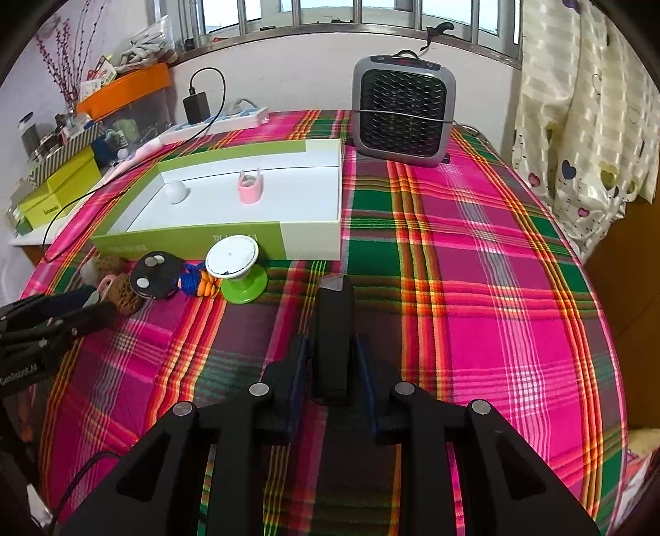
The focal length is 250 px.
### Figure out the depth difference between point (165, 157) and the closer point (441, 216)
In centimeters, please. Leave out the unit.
14.9

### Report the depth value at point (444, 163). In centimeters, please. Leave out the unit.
29.2

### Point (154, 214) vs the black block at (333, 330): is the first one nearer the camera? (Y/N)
N

